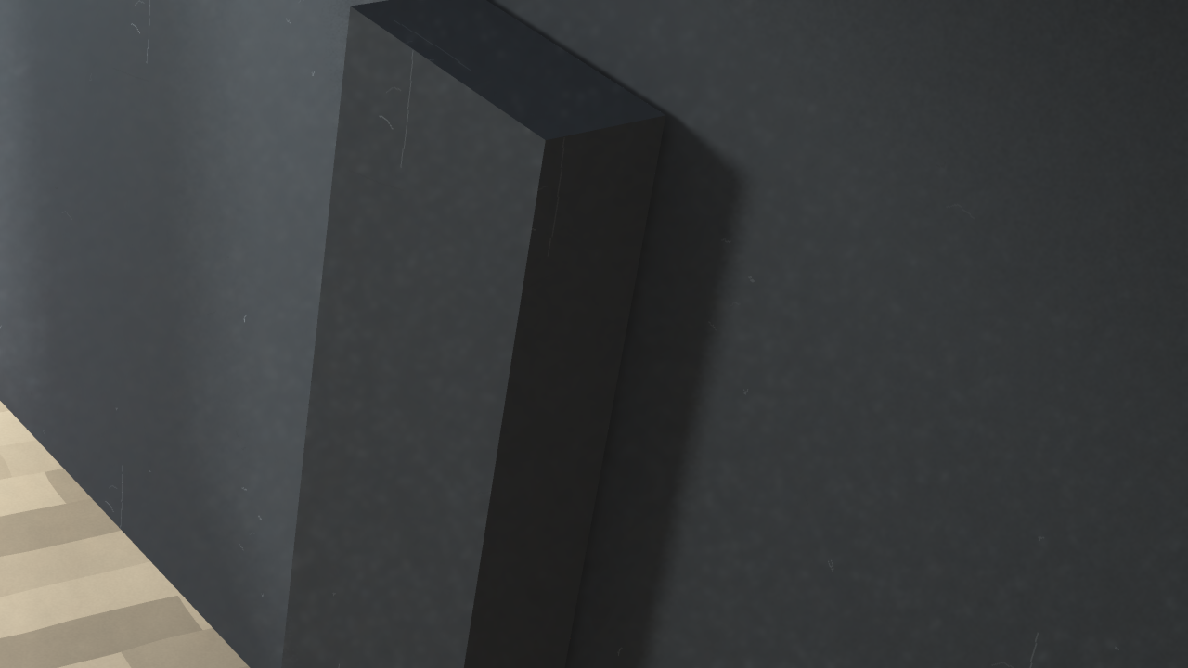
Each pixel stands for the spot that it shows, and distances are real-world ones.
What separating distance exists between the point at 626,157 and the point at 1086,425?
0.301 feet

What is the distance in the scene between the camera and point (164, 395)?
21.06 inches

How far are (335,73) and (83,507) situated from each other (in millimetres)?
319

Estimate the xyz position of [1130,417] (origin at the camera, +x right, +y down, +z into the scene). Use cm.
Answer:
(7.3, 1.1, 31.1)

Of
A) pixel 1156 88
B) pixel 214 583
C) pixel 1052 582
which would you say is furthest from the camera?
pixel 214 583

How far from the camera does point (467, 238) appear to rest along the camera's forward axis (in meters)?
0.378

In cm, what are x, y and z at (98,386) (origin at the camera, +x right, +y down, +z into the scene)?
(-12.2, 1.3, 56.1)

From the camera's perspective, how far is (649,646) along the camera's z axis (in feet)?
1.339

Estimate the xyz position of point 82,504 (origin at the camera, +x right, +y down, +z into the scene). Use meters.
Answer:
(-0.163, 0.054, 0.728)

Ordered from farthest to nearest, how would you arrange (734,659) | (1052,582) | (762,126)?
(734,659) → (762,126) → (1052,582)

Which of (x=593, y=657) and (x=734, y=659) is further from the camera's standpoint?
(x=593, y=657)

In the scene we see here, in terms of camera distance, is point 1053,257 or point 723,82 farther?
point 723,82

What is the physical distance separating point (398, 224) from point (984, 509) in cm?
11.6

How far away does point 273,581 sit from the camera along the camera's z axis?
20.19 inches

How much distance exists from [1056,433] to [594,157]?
89 mm

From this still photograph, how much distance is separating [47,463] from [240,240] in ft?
0.919

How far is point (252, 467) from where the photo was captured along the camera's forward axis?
1.669 ft

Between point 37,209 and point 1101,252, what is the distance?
1.087 feet

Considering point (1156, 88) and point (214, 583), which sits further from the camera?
point (214, 583)

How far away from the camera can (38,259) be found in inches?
22.55

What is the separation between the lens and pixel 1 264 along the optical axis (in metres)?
0.591

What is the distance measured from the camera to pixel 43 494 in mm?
729

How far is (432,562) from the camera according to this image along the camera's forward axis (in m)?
0.408
